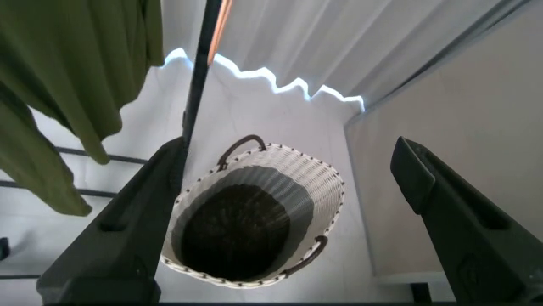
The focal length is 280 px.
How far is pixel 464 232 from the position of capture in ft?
0.424

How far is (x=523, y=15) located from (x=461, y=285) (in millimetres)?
1173

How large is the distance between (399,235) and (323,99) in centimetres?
82.0

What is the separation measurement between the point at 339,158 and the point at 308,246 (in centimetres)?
78.7

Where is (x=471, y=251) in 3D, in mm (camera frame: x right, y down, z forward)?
(93, 45, 124)

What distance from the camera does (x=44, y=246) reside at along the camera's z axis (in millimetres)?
844

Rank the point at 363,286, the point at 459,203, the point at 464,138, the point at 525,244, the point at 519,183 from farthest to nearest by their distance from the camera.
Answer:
the point at 363,286
the point at 464,138
the point at 519,183
the point at 459,203
the point at 525,244

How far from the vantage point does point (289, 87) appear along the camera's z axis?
4.940ft

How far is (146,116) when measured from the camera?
114.1cm

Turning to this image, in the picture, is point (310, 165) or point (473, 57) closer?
point (310, 165)

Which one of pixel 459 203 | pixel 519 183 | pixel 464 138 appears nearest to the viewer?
pixel 459 203

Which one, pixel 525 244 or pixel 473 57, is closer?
pixel 525 244

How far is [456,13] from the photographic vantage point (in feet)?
3.855

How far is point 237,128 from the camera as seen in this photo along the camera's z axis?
128.2cm

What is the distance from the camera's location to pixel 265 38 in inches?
49.40

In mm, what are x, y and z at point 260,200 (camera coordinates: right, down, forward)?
(-38, 185, 1069)

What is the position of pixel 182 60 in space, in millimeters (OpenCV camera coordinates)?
(-416, -438, 1310)

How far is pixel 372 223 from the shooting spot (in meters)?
1.262

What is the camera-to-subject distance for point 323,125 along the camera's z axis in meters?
1.495

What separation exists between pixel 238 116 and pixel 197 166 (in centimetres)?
32.8

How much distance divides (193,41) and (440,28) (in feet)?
3.707

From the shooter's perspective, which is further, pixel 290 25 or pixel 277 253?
pixel 290 25

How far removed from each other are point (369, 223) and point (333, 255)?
240 mm
